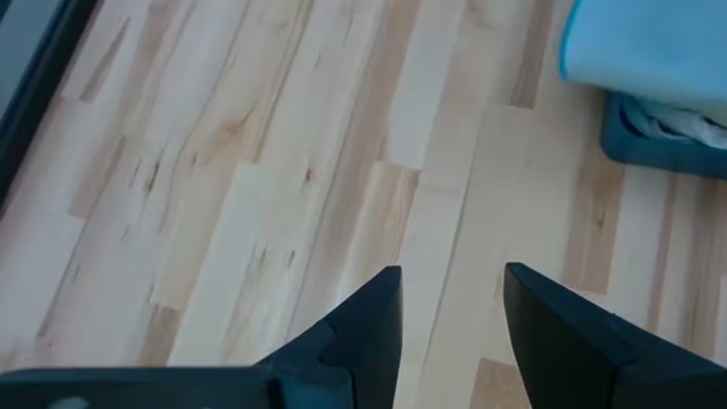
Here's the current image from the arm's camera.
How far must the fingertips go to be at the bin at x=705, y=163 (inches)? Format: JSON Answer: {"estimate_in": 12.8}
